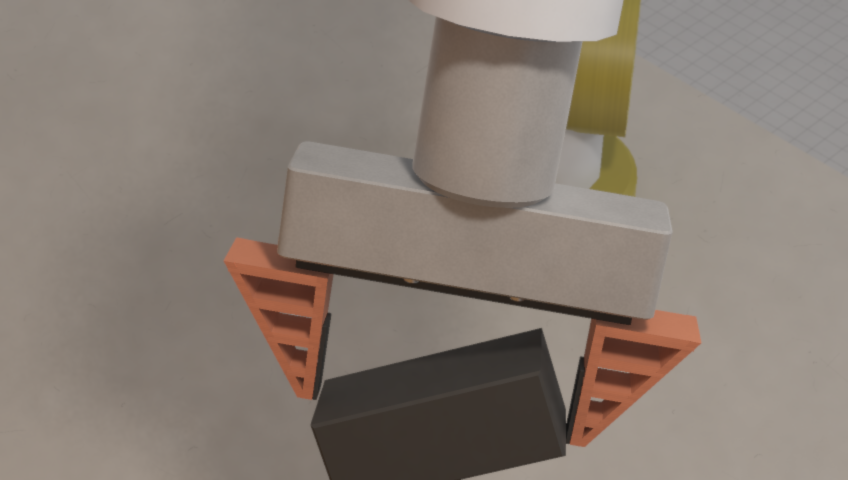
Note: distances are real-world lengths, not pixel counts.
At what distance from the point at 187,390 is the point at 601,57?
1.004ft

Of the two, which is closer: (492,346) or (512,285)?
(512,285)

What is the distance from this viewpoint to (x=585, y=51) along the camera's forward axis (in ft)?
3.023

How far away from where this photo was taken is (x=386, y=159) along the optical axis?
0.523 metres

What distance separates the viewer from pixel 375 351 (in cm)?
96.0

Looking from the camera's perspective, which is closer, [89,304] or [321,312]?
[321,312]

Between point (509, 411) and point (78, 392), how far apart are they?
47.9cm

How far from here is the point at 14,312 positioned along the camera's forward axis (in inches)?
38.77

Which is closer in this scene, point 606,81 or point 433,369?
point 433,369

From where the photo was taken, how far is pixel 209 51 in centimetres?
116.8

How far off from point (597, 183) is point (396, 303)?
0.484 feet

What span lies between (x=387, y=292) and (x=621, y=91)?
0.631 feet

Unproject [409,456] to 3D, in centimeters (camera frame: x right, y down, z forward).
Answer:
(-0.5, 7.1, 52.8)

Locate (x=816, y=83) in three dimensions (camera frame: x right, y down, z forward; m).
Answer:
(0.611, -0.244, 2.519)

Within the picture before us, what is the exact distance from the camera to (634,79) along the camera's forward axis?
44.94 inches

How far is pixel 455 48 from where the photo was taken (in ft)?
1.578

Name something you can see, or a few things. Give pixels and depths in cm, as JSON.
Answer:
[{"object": "block", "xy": [444, 414], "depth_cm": 52.2}]

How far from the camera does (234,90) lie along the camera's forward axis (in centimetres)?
113.6
